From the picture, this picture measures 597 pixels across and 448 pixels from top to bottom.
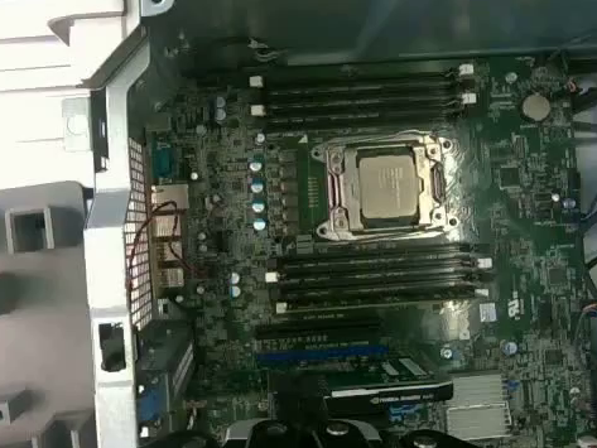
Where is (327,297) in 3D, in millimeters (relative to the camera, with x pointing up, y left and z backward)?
(-51, -20, -358)

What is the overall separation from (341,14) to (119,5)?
0.421 ft

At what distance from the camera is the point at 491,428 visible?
1.182 ft

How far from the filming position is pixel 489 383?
1.186 ft

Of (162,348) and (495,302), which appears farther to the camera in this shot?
(495,302)

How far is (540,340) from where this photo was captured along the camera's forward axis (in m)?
0.373

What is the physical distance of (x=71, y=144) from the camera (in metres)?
0.214

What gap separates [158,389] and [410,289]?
0.194 m

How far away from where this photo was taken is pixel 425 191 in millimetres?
360

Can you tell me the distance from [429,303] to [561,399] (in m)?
0.118

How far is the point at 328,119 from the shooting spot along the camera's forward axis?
35.8 centimetres

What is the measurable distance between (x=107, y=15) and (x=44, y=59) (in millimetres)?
195

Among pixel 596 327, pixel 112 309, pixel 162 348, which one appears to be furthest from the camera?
pixel 596 327

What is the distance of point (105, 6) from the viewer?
7.89 inches

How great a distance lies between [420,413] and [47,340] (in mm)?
274

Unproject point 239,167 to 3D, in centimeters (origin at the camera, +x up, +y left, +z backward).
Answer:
(4.1, 4.2, -35.4)

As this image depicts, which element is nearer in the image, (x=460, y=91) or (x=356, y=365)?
(x=356, y=365)

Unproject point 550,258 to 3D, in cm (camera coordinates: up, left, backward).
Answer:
(-2.4, -18.2, -37.3)

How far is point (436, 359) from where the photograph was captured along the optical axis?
1.203 ft

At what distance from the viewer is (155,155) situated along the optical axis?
337 mm

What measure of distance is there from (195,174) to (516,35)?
234 mm

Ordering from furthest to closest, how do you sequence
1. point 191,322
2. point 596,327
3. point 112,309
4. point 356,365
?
point 596,327
point 191,322
point 356,365
point 112,309

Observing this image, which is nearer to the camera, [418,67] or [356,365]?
[356,365]
